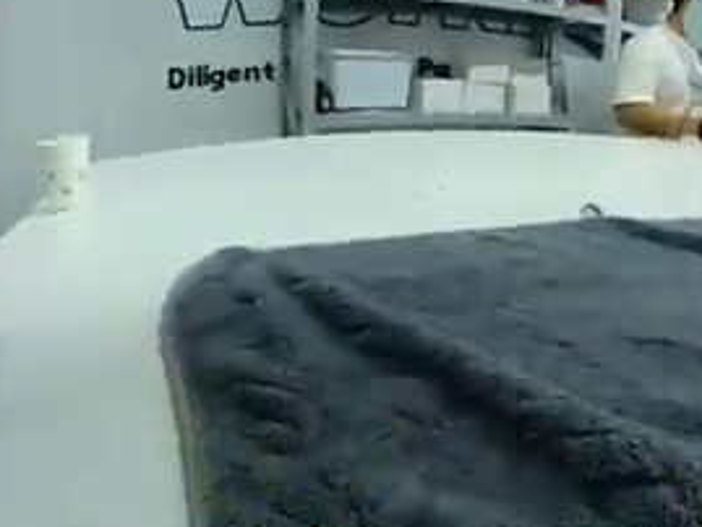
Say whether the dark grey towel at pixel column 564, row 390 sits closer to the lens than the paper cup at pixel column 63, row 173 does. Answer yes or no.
Yes.

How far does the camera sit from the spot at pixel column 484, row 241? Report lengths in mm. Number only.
383

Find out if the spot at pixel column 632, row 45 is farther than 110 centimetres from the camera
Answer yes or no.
Yes.

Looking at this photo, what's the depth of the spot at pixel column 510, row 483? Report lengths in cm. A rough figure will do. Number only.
15

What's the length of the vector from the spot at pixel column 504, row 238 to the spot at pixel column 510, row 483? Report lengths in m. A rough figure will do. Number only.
0.26

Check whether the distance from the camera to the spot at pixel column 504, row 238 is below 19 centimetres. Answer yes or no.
No.

